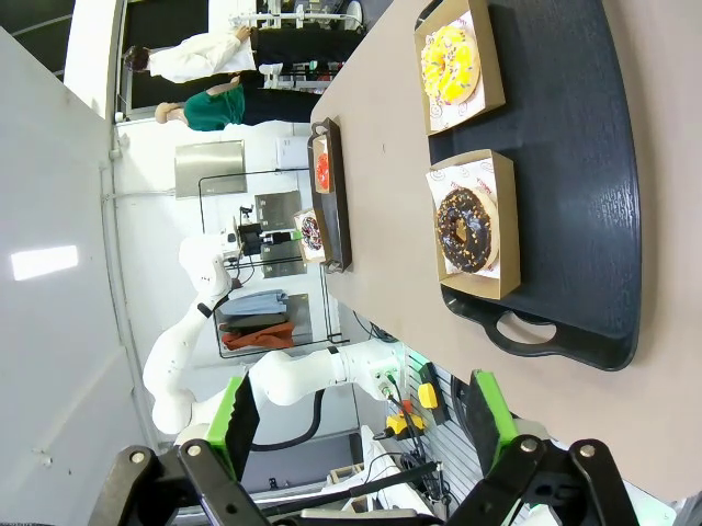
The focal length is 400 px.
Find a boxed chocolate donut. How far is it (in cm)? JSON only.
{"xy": [472, 185], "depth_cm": 38.2}
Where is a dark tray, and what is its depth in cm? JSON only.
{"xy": [332, 203], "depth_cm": 99.5}
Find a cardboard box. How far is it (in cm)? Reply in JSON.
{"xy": [488, 95], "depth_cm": 34.2}
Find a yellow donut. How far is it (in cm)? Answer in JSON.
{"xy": [450, 54], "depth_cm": 37.6}
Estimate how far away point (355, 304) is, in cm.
96.0
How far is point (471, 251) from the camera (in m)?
0.40
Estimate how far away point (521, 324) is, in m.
0.37
